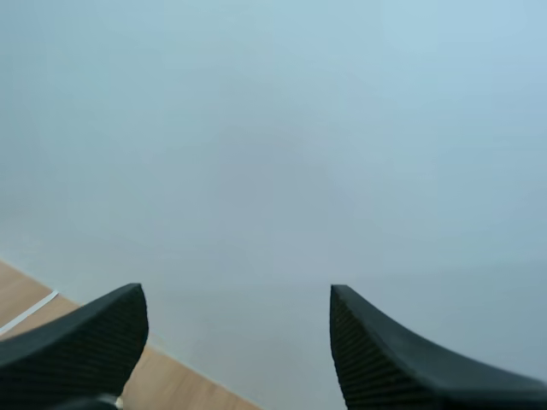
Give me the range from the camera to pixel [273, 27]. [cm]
29.9 centimeters
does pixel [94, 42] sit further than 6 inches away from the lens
yes
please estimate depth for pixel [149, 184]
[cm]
43.1 centimeters
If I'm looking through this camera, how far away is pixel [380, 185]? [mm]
332 millimeters
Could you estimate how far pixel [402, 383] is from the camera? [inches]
2.5 inches
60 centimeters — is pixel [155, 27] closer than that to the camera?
yes
